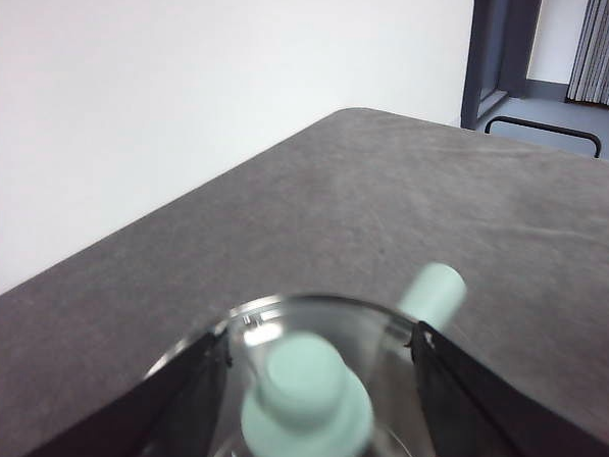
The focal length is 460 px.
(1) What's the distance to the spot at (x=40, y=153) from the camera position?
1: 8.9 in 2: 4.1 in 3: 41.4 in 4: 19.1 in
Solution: 4
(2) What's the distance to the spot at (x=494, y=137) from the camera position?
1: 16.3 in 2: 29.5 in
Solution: 2
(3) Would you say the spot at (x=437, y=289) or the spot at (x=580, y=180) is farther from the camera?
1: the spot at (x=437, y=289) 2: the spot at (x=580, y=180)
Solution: 2
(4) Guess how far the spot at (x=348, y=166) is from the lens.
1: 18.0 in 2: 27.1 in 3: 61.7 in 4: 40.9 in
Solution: 2
